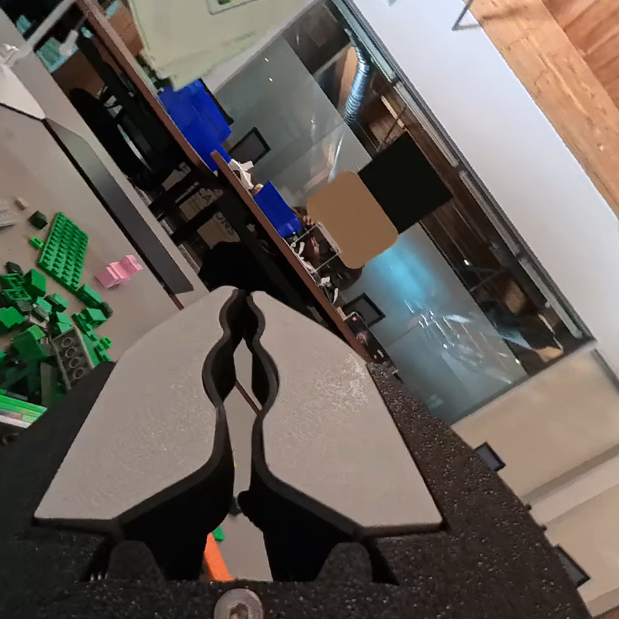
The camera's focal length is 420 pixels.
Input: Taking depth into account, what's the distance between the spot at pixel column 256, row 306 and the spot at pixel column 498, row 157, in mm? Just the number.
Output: 4211
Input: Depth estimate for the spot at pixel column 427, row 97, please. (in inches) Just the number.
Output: 149.5
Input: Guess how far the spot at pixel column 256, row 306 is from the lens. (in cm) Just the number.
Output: 11.4
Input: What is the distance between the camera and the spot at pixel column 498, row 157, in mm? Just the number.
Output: 3849
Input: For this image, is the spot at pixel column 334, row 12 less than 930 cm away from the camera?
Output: yes
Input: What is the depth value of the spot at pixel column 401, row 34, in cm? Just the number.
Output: 373.5
